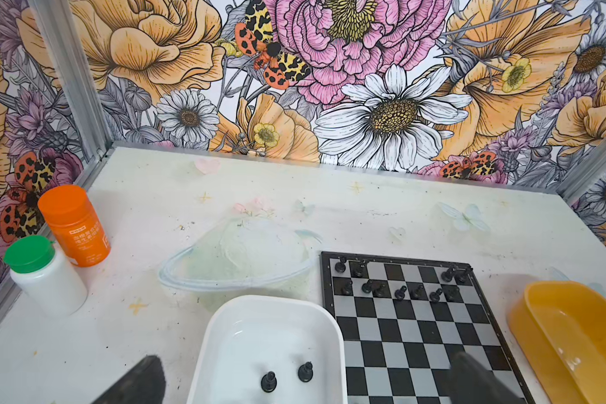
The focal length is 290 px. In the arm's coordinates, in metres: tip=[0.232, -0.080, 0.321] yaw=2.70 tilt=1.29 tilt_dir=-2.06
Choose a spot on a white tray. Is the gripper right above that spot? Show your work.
White tray: at (265, 334)
Going straight down, the gripper lands: below the picture
Gap right in the picture ≈ -0.006 m
Gap up in the picture ≈ 0.150 m
Picture right, in the arm's axes = (cos(yaw), sin(yaw)) = (cos(2.70), sin(2.70)) = (-0.904, 0.427)
Picture up, in the arm's axes = (-sin(yaw), cos(yaw)) = (-0.427, -0.904)
Move = gap right · picture right + gap up · picture up = -0.006 · (-0.904, 0.427) + 0.150 · (-0.427, -0.904) = (-0.059, -0.138) m
Goal = tip + move = (0.232, -0.080) + (-0.059, -0.138) = (0.173, -0.218) m
Distance to move = √((-0.059)² + (-0.138)²) = 0.150 m
Lined up (within 0.02 m)? 0.150 ≥ 0.02, so no
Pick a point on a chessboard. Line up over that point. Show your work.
Chessboard: at (404, 336)
Going straight down, the gripper lands: below the picture
Gap right in the picture ≈ 0.196 m
Gap up in the picture ≈ 0.156 m
Picture right, in the arm's axes = (cos(yaw), sin(yaw)) = (cos(2.70), sin(2.70)) = (-0.904, 0.427)
Picture up, in the arm's axes = (-sin(yaw), cos(yaw)) = (-0.427, -0.904)
Move = gap right · picture right + gap up · picture up = 0.196 · (-0.904, 0.427) + 0.156 · (-0.427, -0.904) = (-0.244, -0.057) m
Goal = tip + move = (0.232, -0.080) + (-0.244, -0.057) = (-0.012, -0.137) m
Distance to move = √((-0.244)² + (-0.057)²) = 0.251 m
Lined up before moving (within 0.02 m)? 0.251 ≥ 0.02, so no
